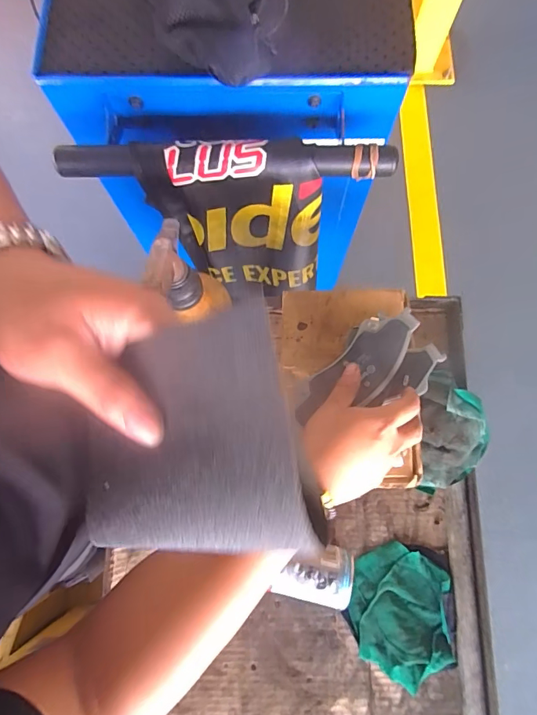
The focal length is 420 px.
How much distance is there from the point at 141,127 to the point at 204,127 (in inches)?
3.45

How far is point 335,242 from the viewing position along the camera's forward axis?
841 mm

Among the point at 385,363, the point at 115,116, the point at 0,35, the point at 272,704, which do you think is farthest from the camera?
the point at 0,35

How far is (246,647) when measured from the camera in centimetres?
51.1

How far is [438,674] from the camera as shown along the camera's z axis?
0.502 metres

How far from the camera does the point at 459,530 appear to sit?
0.517 metres

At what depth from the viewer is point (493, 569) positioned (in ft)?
4.316

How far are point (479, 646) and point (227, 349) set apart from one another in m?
0.517

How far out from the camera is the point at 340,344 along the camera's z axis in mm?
519

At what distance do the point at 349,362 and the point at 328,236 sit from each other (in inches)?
17.78

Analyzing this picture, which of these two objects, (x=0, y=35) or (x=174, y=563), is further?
(x=0, y=35)

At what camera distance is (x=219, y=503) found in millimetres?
187

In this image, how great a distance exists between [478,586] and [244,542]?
1.459ft

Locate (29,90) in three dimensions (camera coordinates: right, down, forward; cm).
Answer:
(-104.7, -117.1, 183.7)

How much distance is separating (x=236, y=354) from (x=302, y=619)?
477 millimetres

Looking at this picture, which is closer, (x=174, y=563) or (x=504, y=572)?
(x=174, y=563)

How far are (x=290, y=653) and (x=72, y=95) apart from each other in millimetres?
752

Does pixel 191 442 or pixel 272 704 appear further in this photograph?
pixel 272 704

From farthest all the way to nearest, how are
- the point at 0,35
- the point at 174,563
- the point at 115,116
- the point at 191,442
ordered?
the point at 0,35
the point at 115,116
the point at 174,563
the point at 191,442

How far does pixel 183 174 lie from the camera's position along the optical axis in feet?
1.736

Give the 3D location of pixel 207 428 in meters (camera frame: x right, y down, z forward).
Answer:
(-0.028, 0.032, 0.192)

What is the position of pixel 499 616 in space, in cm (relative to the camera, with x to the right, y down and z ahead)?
(68.7, 77.2, 124.8)

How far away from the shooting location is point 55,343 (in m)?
0.190
